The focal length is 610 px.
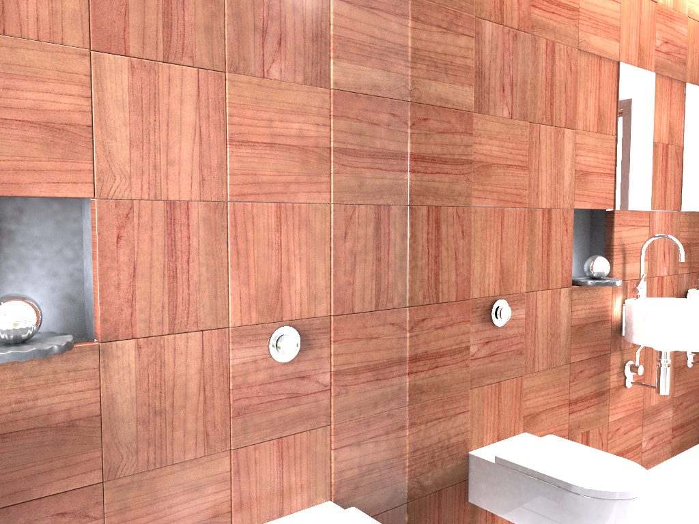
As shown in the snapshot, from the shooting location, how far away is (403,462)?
1.92 meters

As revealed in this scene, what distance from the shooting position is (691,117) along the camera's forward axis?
4.01 ft

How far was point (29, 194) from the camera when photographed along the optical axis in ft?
4.08

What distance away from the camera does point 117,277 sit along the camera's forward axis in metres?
1.36

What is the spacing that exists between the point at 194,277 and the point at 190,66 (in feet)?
1.65

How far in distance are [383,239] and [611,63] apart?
77 cm

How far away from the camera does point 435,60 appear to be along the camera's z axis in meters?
1.77

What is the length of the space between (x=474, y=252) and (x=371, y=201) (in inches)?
13.2

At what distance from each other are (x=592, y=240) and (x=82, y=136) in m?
1.16

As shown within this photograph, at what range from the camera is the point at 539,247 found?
4.97ft

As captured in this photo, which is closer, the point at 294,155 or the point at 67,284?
the point at 67,284

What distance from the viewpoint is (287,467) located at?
1.66 metres

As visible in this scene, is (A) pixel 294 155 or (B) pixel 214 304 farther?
(A) pixel 294 155

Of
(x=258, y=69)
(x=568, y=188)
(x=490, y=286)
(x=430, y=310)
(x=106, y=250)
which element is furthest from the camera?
(x=430, y=310)

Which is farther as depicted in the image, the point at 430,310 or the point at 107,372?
the point at 430,310

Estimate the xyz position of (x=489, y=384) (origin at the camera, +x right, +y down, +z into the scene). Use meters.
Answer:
(0.38, 0.34, 1.66)

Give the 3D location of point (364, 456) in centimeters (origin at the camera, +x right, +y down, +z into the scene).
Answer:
(5, 58, 182)

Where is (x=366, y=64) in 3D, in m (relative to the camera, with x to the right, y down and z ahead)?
(0.05, -0.57, 1.75)

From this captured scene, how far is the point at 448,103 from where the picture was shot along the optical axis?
1.73 metres

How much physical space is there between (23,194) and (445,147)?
109cm

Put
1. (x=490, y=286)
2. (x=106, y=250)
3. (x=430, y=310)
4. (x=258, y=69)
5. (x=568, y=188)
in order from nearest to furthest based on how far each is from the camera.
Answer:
1. (x=106, y=250)
2. (x=568, y=188)
3. (x=258, y=69)
4. (x=490, y=286)
5. (x=430, y=310)

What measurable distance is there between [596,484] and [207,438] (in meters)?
0.94

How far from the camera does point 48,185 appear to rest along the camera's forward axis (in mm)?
1263
